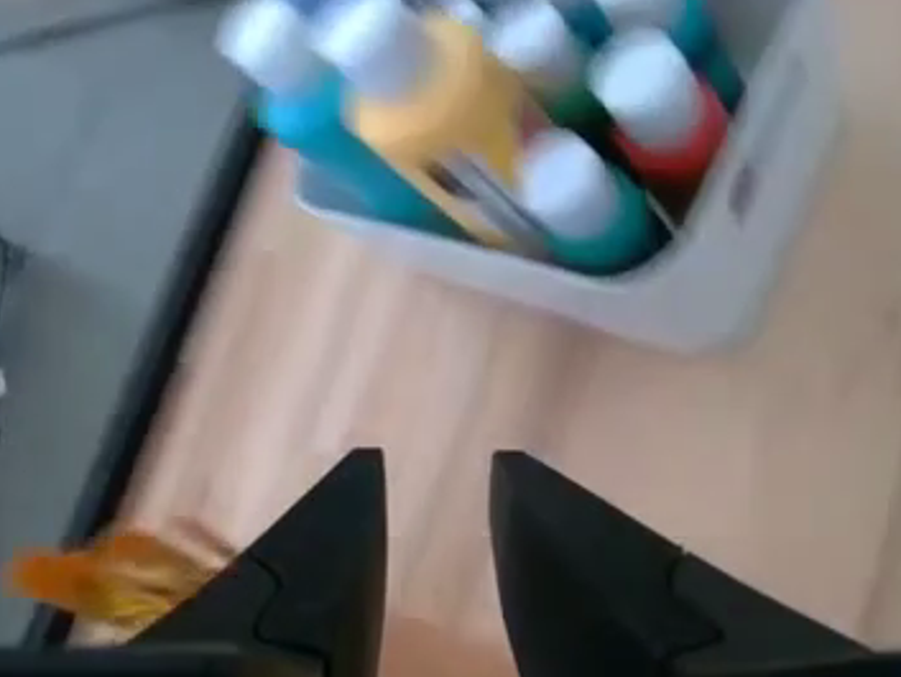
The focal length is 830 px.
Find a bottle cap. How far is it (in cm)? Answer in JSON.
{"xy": [647, 85], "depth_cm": 24.9}
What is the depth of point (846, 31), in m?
0.326
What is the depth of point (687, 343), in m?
0.304
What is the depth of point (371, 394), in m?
0.411
